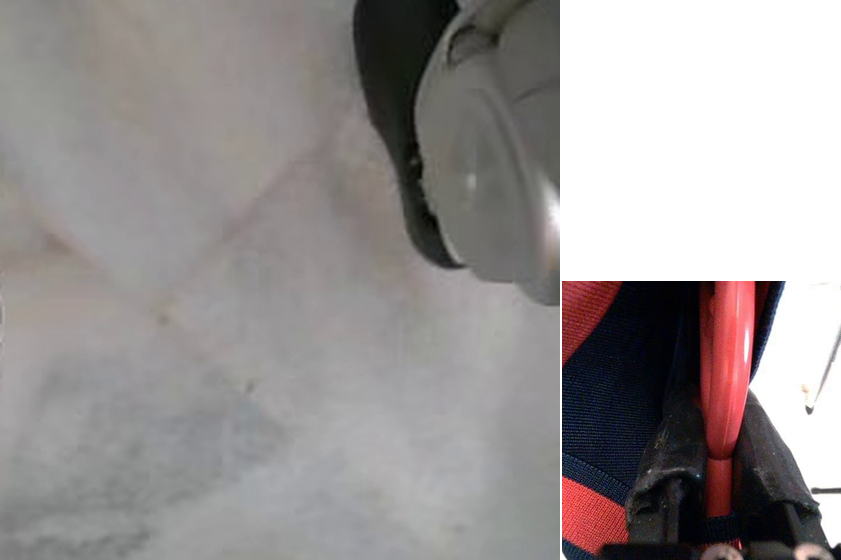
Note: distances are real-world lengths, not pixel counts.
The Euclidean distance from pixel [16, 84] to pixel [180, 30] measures 11 cm.
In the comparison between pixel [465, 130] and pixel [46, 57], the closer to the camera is pixel [465, 130].
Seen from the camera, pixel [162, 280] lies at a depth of 59 cm.
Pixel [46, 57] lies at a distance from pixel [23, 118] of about 4 cm.
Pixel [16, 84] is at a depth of 56 cm.
